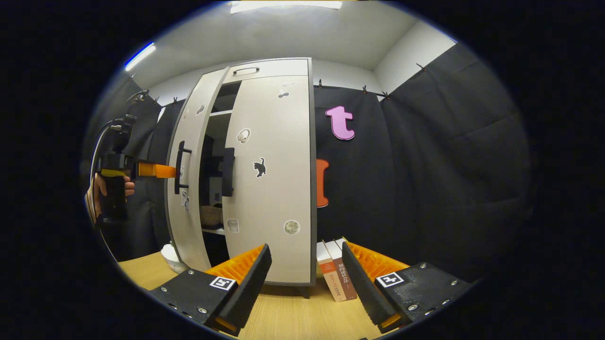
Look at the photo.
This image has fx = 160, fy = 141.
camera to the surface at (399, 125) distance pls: about 32.8 inches
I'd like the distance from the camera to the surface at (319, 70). about 54.4 inches
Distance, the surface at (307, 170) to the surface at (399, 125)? about 34.0 inches
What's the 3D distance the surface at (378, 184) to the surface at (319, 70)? about 62.8 inches
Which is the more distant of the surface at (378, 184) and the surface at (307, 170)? the surface at (378, 184)
